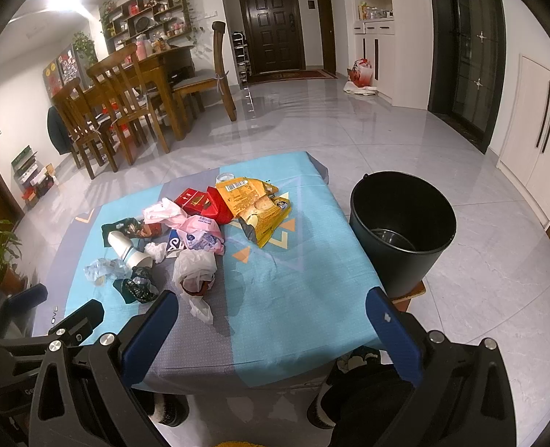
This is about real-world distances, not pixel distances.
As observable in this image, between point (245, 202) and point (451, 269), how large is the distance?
78.4 centimetres

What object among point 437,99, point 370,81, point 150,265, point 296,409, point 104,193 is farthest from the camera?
point 370,81

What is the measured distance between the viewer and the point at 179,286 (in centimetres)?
29.0

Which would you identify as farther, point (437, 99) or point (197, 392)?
point (437, 99)

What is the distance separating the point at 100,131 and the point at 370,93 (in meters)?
2.737

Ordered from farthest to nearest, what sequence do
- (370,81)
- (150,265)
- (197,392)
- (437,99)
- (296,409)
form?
(370,81) → (437,99) → (296,409) → (150,265) → (197,392)

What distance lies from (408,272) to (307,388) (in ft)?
1.333

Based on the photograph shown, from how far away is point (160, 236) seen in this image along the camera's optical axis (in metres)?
0.408

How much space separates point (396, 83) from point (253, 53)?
2947 mm

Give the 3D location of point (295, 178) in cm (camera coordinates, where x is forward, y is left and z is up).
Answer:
(49.8, -4.5, 10.0)

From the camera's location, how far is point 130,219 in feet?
1.177

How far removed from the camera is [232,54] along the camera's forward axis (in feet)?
8.060

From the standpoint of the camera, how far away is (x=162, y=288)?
0.326 m

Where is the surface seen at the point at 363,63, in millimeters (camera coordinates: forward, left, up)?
(2001, -1038, 1887)

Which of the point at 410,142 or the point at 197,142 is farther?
the point at 197,142

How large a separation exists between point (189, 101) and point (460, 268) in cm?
238.5

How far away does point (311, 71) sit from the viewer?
11.265ft

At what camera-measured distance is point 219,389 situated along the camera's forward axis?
0.795 ft

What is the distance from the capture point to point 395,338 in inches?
2.92

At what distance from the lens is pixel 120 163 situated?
5.252ft

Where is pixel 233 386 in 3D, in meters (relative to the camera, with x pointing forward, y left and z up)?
(0.242, 0.056, -0.220)

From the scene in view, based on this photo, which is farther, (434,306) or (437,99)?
(437,99)

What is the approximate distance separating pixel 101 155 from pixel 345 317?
266.3 cm
